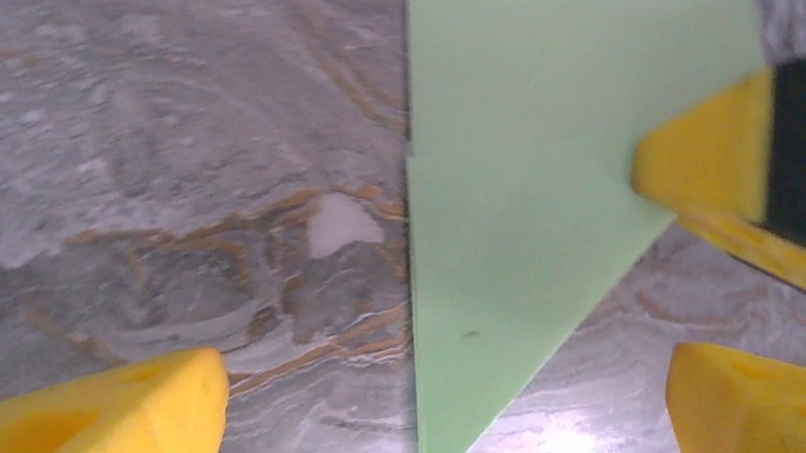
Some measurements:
Measured from the fingertips, the point at (x=440, y=438) is 0.080 meters away.
